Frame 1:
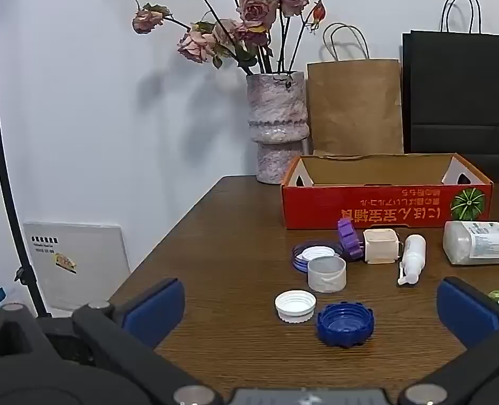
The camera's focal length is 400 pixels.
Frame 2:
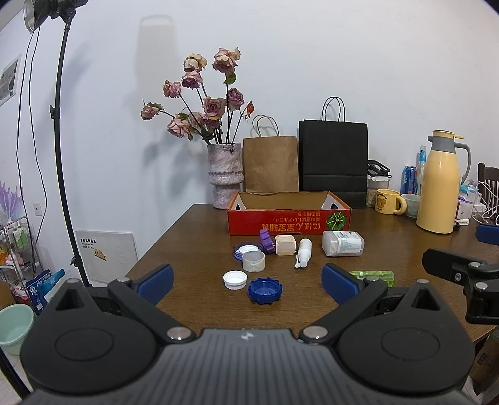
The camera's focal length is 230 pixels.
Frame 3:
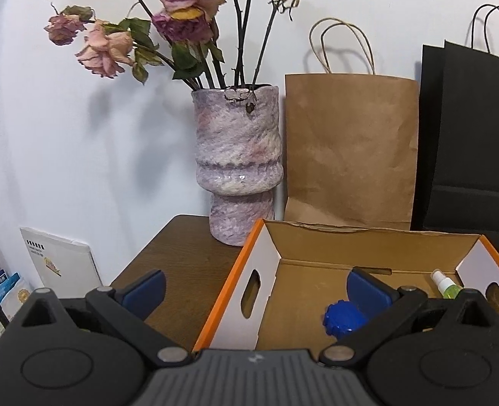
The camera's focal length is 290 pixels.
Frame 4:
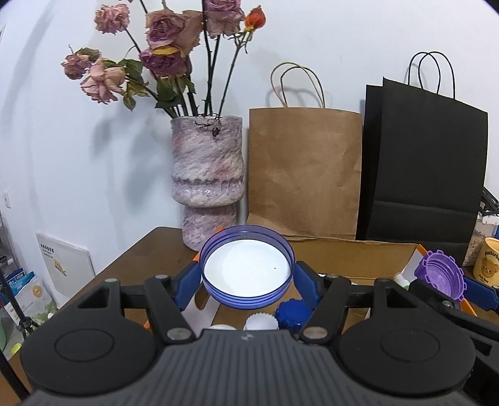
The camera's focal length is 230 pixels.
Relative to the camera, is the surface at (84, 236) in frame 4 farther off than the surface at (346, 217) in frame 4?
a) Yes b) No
a
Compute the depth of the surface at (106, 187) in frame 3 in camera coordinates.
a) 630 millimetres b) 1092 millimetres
a
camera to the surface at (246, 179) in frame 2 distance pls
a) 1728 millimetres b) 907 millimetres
b
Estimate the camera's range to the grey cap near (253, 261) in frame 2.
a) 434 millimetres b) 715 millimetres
a
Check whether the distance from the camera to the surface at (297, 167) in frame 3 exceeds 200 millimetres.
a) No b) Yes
b
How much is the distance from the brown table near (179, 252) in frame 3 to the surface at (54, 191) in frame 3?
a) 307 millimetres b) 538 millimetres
b
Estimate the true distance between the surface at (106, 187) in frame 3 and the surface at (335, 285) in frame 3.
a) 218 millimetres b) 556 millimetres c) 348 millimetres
b
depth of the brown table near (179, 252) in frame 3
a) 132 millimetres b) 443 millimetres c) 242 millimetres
b
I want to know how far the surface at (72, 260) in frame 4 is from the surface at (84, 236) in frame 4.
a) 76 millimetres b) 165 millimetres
b
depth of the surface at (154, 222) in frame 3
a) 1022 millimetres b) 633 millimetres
b
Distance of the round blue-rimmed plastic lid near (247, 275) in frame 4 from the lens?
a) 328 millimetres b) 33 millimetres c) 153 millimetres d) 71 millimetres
c
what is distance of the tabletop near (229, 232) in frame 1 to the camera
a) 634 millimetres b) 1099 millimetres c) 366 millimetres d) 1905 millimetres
a
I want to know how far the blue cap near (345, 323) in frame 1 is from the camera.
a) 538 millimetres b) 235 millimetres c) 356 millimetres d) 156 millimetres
c
